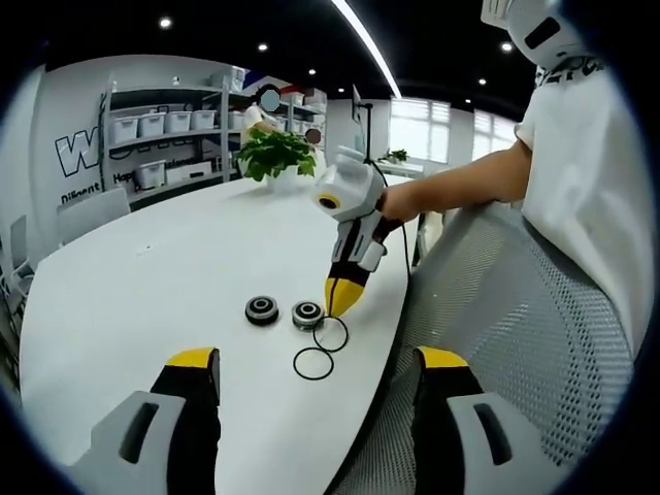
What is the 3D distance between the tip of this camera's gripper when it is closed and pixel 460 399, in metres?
0.076

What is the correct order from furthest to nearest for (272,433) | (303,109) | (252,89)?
(303,109)
(252,89)
(272,433)

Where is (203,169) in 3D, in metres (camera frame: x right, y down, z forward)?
(-1.500, -1.011, 2.247)

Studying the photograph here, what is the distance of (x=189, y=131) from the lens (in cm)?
168.3

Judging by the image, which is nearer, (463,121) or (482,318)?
(482,318)

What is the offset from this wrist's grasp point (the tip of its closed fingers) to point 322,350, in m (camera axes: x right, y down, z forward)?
(-0.008, 0.056, 0.120)

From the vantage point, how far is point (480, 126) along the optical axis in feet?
12.761

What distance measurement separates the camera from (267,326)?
0.264 meters

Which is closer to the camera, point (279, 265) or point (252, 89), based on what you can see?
point (279, 265)

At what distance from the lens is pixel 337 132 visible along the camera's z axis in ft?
17.320

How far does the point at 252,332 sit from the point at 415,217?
0.892 feet

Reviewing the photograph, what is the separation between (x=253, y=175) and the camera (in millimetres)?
890

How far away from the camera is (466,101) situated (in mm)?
3670

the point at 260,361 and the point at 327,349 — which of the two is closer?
the point at 260,361

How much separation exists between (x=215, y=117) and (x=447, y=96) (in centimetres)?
534.4

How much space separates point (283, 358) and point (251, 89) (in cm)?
411.5

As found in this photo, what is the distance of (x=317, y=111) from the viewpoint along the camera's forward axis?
12.773 ft

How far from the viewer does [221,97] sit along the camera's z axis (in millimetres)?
1983

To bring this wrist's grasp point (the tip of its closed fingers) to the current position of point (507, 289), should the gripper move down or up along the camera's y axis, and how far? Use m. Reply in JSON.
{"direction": "up", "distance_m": 0.024}

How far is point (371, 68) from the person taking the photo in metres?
3.374

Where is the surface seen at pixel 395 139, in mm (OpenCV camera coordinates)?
(1852, -2978, 5044)

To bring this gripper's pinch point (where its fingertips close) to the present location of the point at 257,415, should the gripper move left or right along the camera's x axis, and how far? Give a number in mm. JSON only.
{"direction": "left", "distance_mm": 68}

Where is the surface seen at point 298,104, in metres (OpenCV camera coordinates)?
(-0.495, -2.681, 3.304)

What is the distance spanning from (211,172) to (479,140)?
5.955 meters

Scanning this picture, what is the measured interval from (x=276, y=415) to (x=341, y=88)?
6192mm

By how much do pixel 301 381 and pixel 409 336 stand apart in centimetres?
16.1

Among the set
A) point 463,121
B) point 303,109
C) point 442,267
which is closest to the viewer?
point 442,267
